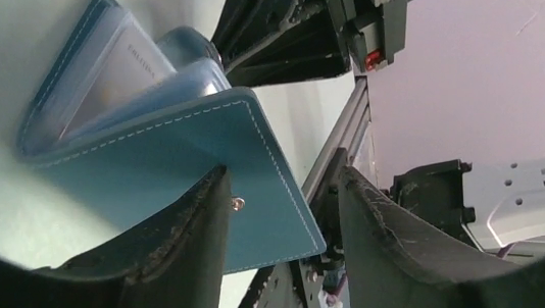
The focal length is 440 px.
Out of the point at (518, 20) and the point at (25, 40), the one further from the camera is the point at (518, 20).
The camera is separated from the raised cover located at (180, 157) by 142 mm.
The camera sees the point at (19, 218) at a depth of 148 mm.
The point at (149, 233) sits 91 mm from the camera.
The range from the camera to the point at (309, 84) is 433 mm.
